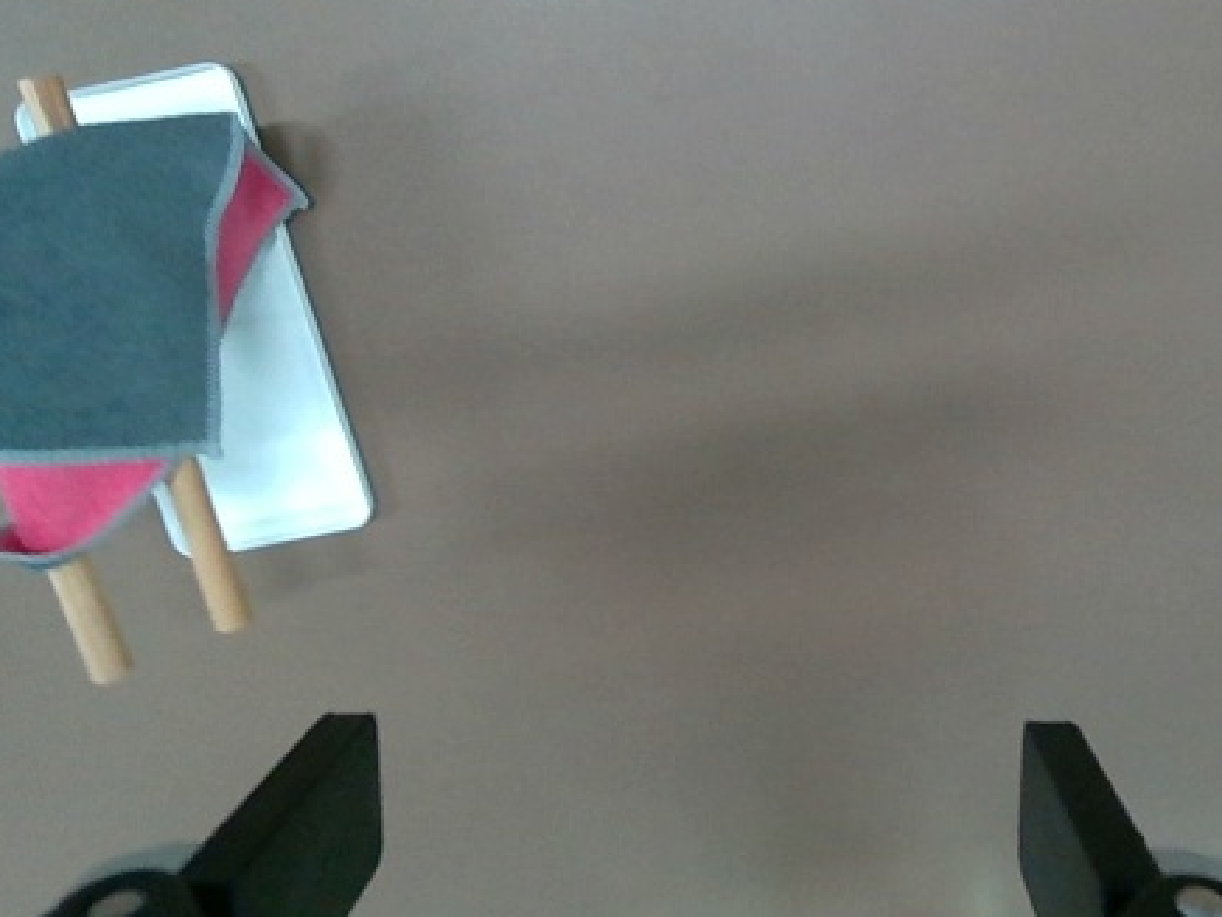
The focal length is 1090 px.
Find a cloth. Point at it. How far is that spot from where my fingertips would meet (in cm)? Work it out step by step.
Where the fingertips would meet: at (705, 740), depth ≈ 16.4 cm
Cloth: at (77, 262), depth ≈ 41.8 cm
Ahead = object depth - fingertip depth = 41.8 - 16.4 = 25.4 cm
Right of the fingertips ≈ -26.0 cm
Down from the fingertips ≈ -8.8 cm
Distance = √(ahead² + right² + down²) = √(25.4² + (-26.0)² + (-8.8)²) = 37.4 cm
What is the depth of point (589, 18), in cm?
50.9
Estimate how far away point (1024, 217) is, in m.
0.536
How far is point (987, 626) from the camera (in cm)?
59.1
